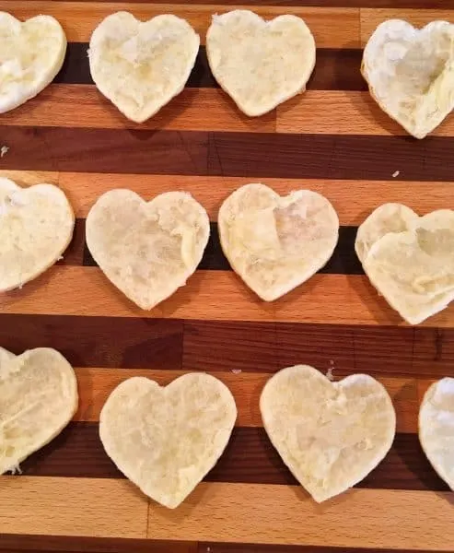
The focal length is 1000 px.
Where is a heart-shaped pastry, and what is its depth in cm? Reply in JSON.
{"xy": [327, 427], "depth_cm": 51.7}
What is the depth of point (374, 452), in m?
0.512
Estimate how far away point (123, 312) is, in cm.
54.4
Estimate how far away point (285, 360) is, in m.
0.535
